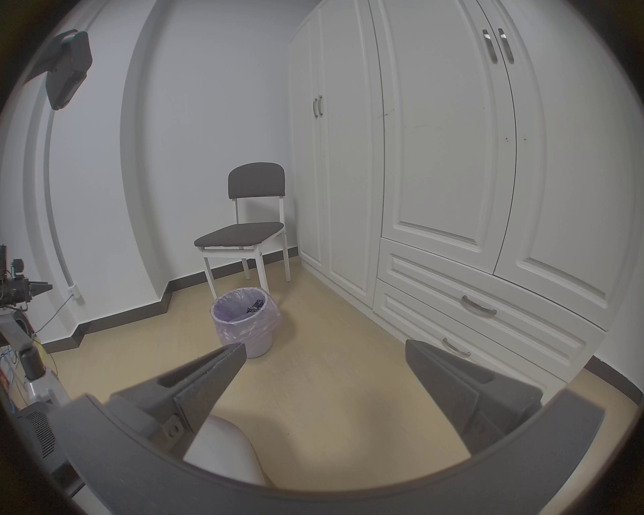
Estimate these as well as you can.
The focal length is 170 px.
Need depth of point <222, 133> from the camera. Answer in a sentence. The camera sees point <222, 133> at a depth of 94.7 cm.
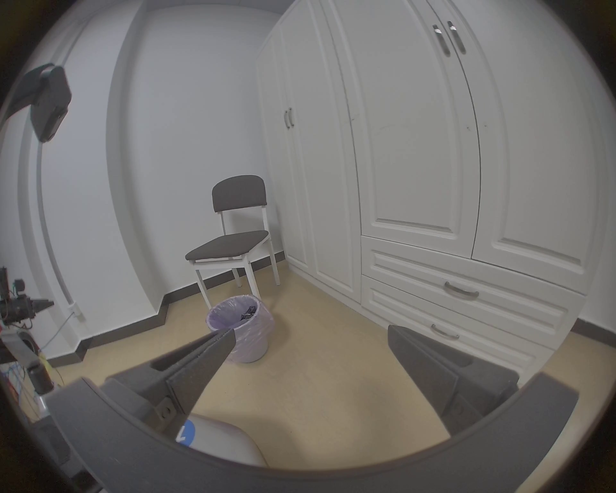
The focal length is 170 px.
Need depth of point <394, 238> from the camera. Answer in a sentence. The camera sees point <394, 238> at a depth of 53.1 cm.
